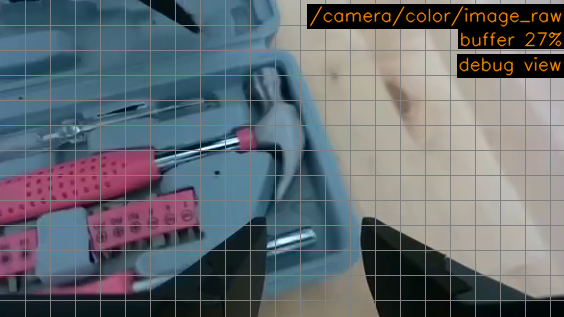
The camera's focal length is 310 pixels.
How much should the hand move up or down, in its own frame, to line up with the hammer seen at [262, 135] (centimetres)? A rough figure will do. 2 cm up.
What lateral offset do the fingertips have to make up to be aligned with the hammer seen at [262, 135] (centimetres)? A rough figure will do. 2 cm to the left.
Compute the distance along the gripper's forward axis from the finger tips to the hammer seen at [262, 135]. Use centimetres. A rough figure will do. 6 cm.
